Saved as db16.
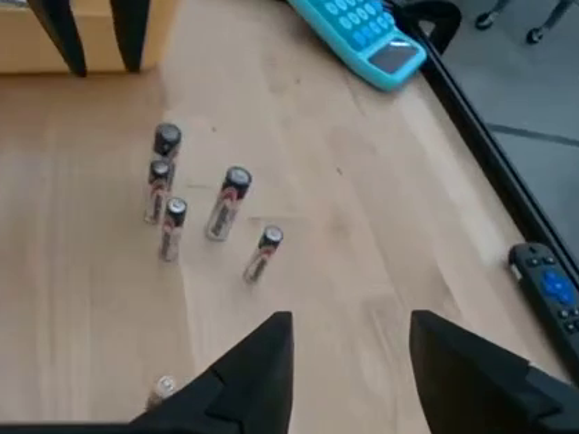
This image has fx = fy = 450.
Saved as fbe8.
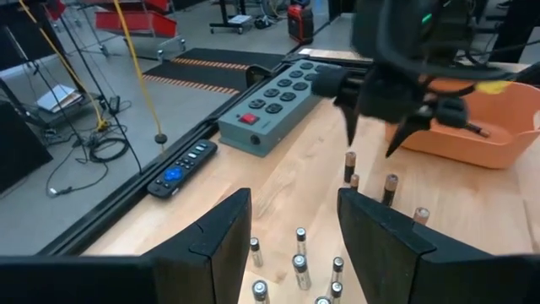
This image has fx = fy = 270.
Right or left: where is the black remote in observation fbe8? left
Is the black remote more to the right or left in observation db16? right
